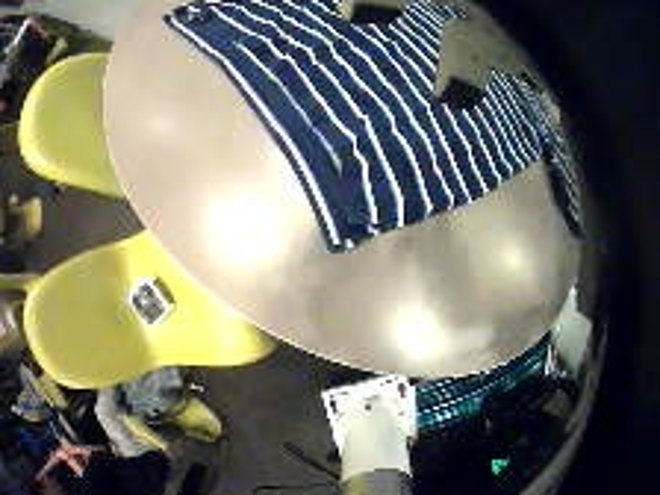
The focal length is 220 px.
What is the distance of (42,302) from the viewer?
0.22 metres

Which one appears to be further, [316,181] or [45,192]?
[45,192]

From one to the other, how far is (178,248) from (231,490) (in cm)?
238.8

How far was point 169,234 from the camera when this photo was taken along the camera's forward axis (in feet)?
0.77

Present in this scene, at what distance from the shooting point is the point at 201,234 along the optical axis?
234 mm

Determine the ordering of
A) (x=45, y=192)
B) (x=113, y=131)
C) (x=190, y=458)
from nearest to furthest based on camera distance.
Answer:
1. (x=113, y=131)
2. (x=190, y=458)
3. (x=45, y=192)

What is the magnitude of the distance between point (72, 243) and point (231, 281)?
2.03 m

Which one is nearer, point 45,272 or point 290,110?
point 290,110

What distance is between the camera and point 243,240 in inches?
9.30

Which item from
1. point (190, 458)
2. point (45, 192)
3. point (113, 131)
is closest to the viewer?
point (113, 131)

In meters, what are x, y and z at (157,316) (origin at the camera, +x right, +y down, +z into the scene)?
(-0.541, 0.219, 0.536)

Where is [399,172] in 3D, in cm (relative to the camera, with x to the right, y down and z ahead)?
(7.1, -7.2, 23.0)

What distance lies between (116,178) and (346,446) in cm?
65.9

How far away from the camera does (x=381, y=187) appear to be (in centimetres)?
22.8

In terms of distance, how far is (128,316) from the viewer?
1.698ft

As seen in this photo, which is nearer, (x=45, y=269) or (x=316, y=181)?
(x=316, y=181)

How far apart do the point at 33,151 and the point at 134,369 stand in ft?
2.36

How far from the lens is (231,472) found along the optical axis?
1.11 m

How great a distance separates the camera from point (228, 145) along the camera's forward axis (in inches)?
9.06

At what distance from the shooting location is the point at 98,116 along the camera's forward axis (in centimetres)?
29.1

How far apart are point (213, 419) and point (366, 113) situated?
63.08 inches

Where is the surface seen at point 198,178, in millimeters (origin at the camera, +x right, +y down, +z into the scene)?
(-145, -91, 231)

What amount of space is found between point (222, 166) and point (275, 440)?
1609 mm
